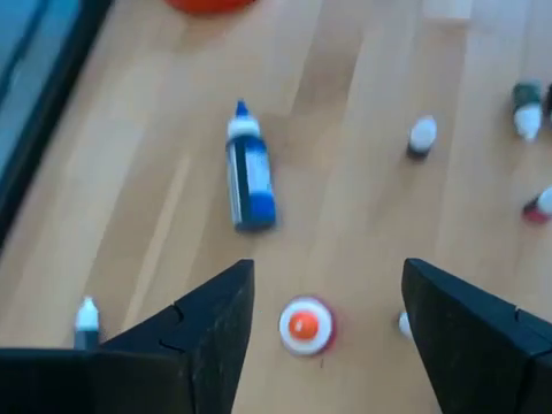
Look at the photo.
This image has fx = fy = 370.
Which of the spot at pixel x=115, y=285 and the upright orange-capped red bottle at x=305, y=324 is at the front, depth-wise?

The closer one is the upright orange-capped red bottle at x=305, y=324.

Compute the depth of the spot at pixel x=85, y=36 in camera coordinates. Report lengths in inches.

It's 16.1 in away.

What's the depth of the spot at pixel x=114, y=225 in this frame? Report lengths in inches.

13.4 in, roughly.

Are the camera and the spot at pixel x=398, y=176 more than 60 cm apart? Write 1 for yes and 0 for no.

0

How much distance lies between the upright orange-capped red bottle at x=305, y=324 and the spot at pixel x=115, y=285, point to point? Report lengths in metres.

Approximately 0.205 m.

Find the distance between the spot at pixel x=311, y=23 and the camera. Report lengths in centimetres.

Estimated at 37.1 cm.

